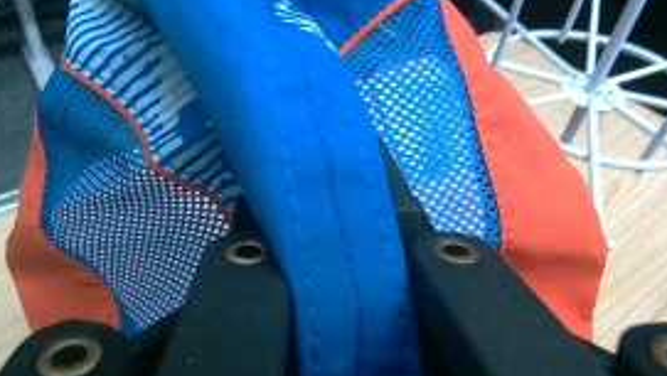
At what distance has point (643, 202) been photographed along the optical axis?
1.704ft

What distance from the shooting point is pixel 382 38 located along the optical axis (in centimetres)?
13.1

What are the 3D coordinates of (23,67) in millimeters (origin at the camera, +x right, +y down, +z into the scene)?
(-962, -372, 1534)

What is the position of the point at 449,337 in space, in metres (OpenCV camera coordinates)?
(0.013, 0.018, 0.067)

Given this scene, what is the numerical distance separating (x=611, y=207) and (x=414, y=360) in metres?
0.495

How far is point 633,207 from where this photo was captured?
1.687 feet

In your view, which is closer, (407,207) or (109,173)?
(407,207)

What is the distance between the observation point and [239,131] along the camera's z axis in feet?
0.262

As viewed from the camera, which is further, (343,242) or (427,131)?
(427,131)

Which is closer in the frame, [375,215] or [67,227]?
[375,215]

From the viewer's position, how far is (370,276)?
76 mm

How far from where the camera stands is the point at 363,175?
8.0 cm

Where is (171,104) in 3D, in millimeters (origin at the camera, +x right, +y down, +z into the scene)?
(-33, -17, 106)

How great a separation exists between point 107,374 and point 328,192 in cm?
3.8

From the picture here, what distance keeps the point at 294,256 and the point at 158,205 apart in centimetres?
4.6

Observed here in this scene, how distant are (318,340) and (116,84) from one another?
7.1 centimetres

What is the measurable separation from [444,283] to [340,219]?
0.016 meters

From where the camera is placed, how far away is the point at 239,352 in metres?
0.059

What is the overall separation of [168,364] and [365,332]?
0.093 ft

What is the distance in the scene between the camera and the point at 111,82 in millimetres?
109

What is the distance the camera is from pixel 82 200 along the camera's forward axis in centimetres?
11.5
